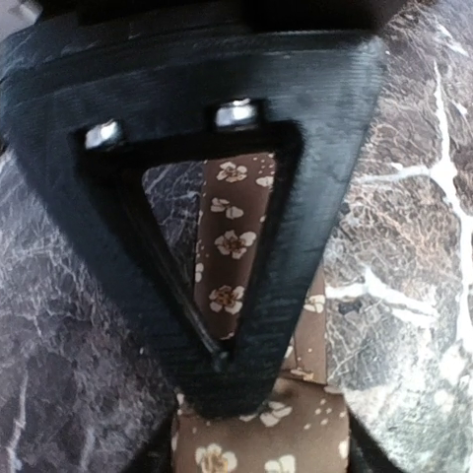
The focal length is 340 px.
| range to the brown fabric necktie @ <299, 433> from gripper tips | 0.025 meters |
